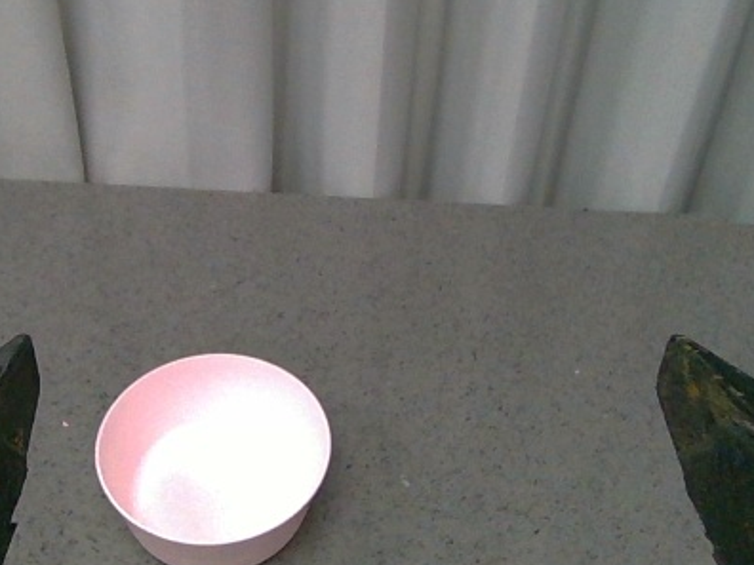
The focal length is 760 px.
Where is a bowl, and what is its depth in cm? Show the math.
Location: (212, 461)
Opposite edges: (157, 370), (282, 547)
Size in pixels = sqrt((282 - 157)^2 + (547 - 370)^2) = 217 px
Real size: about 11.8 cm
Depth = focal length * real size / size in pixels = 760 * 11.8 / 217 = 41.3 cm
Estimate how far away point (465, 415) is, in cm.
46.8
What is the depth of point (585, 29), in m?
0.644
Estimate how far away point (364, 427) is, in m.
0.462
